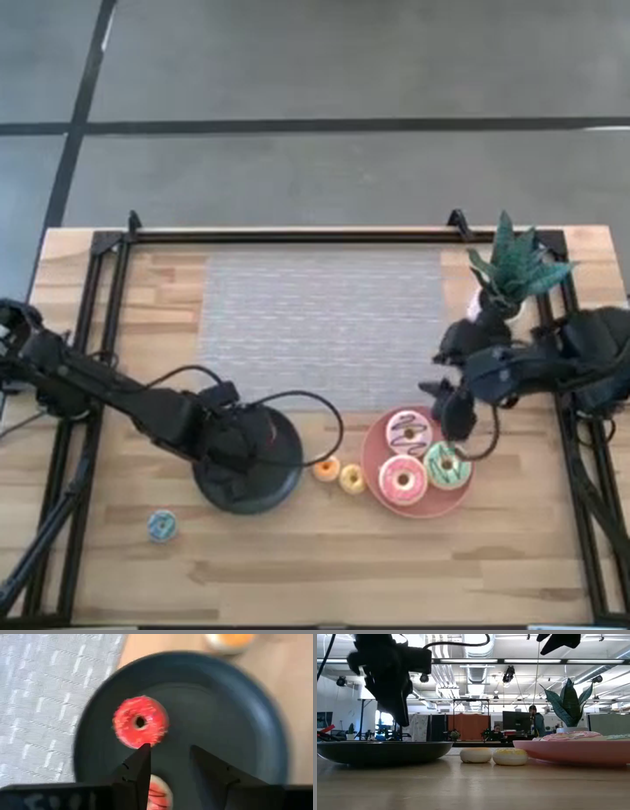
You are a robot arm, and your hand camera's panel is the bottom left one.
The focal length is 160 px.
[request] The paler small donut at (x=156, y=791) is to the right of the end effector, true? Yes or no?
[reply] No
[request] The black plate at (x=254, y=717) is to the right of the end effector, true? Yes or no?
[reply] Yes
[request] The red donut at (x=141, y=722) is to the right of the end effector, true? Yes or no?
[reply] No
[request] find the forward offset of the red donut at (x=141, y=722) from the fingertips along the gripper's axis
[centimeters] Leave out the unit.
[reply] 6.2
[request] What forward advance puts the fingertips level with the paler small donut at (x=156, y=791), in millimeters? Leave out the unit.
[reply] 32
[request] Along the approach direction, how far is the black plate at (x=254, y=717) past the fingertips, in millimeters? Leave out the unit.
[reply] 62
